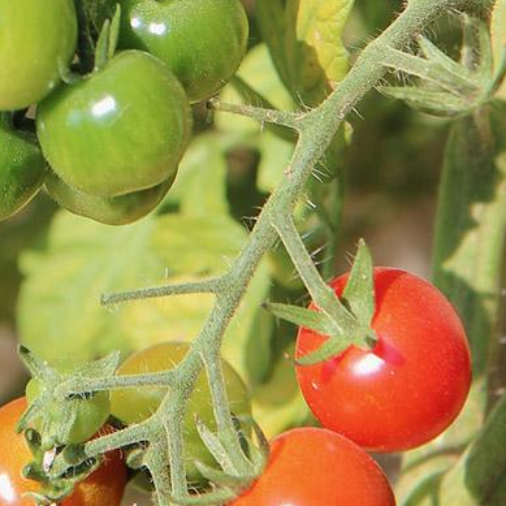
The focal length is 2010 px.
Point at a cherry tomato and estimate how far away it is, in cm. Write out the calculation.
Position in the image: (393, 368)
Opposite edges: (344, 435), (445, 298)
Apparent size = √((445 - 344)² + (435 - 298)²) = 170 px
Real size ≈ 2.7 cm
Distance = focal length · real size / apparent size = 2010 · 2.7 / 170 = 31.9 cm
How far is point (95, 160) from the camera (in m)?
0.300
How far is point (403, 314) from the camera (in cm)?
31.5
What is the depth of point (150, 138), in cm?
29.7
